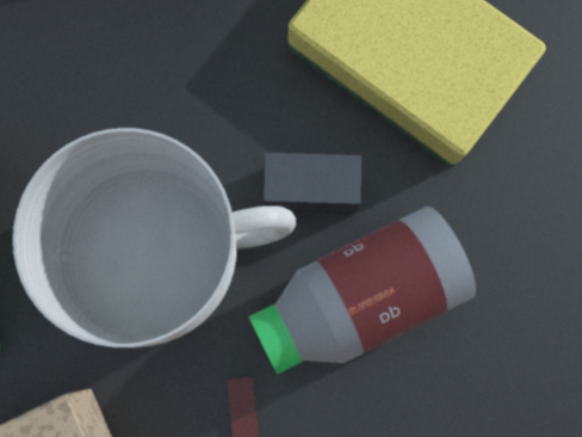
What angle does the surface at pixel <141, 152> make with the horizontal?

87°.

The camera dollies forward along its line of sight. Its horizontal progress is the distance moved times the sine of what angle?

11°.

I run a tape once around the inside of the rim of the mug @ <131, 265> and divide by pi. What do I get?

8.8 cm.

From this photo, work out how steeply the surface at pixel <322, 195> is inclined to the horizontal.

0°.

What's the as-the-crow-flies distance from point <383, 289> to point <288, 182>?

7.1 cm.

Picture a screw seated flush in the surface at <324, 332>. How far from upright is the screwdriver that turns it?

35°.

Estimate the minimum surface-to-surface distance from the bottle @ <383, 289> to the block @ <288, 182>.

1.5 cm.

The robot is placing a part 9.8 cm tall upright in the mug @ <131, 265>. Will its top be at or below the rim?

No.

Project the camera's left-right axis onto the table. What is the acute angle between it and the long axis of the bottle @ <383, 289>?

27°.

